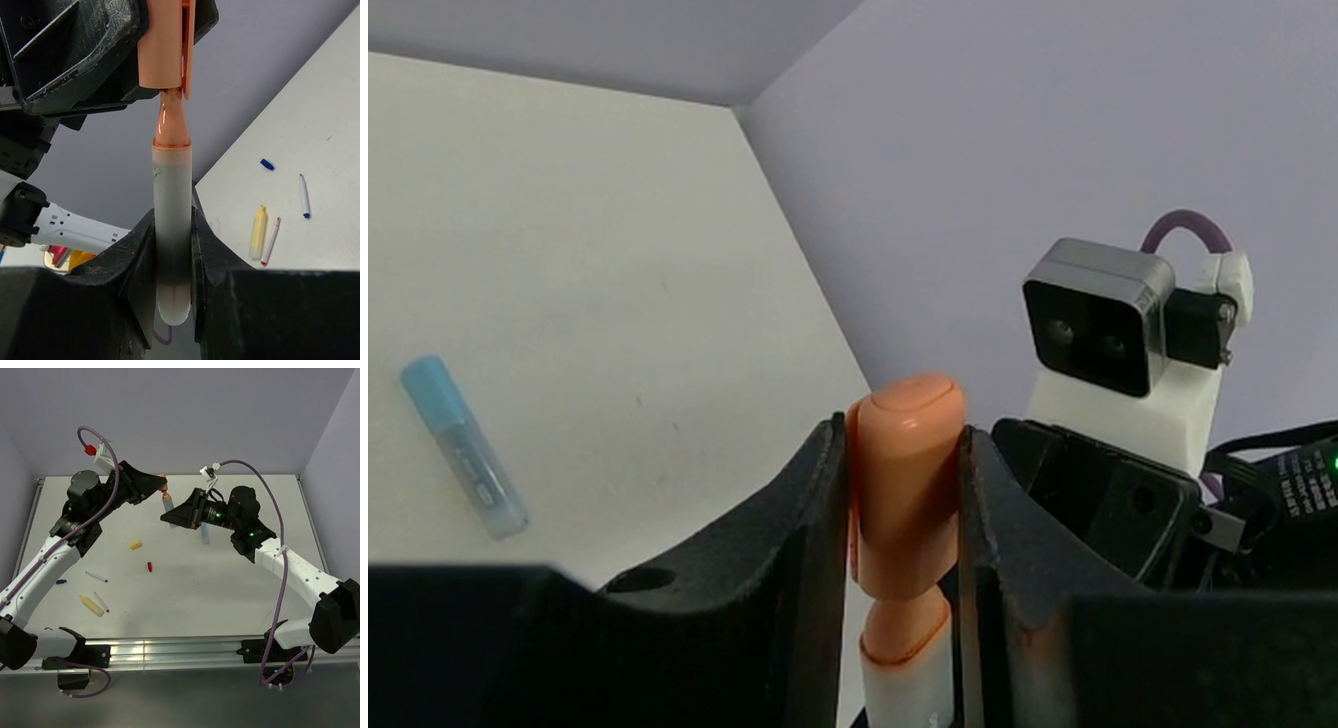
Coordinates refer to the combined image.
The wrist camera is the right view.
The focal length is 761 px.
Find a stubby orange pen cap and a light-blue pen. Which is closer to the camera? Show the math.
Stubby orange pen cap: at (905, 487), depth ≈ 13.6 cm
Light-blue pen: at (463, 444), depth ≈ 45.2 cm
Depths: 13.6 < 45.2
Closer: stubby orange pen cap
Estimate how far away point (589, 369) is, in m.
0.56
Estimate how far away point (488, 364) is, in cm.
50.1
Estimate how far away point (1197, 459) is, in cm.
23.1
